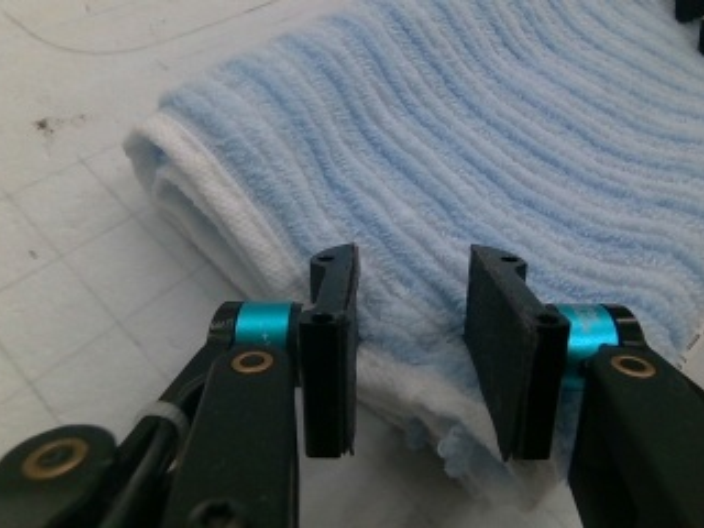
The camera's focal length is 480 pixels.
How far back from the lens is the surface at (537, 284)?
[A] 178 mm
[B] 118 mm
B

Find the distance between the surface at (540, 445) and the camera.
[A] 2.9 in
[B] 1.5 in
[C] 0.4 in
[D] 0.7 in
A

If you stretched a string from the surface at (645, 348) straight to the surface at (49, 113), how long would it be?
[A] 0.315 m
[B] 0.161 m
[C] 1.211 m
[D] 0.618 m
B

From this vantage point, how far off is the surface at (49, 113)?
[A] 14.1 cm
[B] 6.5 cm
A

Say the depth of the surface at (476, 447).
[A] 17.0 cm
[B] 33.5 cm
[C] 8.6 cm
C

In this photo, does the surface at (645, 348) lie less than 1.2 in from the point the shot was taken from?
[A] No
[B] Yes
A

